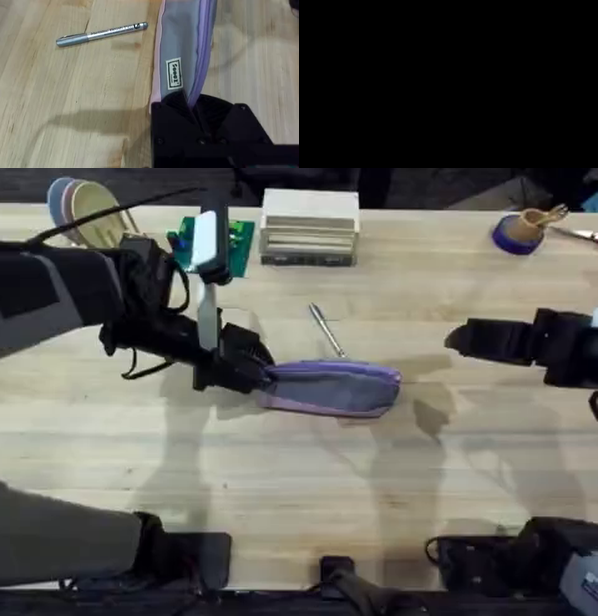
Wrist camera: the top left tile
| the bag at pixel [173, 73] camera distance | 7.9 inches |
| the point at [251, 83] camera distance | 11.5 inches |
| the silver pen at pixel [102, 33] camera distance | 10.5 inches |
| the point at [179, 22] camera distance | 8.1 inches |
| the point at [205, 20] camera distance | 7.4 inches |
| the point at [202, 44] camera distance | 7.2 inches |
